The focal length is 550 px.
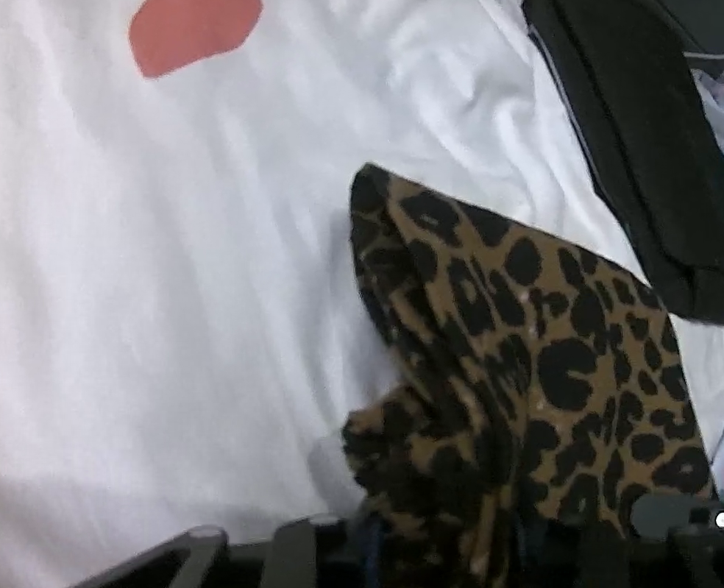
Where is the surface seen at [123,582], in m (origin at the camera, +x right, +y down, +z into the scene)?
(-0.042, 0.046, 0.076)

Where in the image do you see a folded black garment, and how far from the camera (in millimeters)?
[640, 143], 307 millimeters

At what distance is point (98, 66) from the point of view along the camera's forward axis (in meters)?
0.17

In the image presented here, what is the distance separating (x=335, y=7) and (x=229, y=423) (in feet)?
0.66

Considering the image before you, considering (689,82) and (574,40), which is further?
(689,82)

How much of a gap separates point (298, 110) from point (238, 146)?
0.03m

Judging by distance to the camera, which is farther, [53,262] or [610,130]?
[610,130]

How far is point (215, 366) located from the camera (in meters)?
0.15

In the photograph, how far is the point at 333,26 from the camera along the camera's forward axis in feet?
0.77

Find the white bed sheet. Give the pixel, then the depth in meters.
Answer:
(82, 260), 0.143 meters

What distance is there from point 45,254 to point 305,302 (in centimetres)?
8.5

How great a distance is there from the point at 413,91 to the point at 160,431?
0.624 ft

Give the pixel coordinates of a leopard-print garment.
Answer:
(523,319)

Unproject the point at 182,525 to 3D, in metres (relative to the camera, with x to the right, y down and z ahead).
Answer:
(-0.049, 0.058, 0.128)

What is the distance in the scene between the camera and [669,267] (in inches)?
11.58

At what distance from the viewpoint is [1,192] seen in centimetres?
13.5

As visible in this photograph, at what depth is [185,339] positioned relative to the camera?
0.15 metres

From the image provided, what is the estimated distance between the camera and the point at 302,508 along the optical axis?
0.482 feet

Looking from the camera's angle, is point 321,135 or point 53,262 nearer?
point 53,262

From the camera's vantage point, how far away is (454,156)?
0.24m
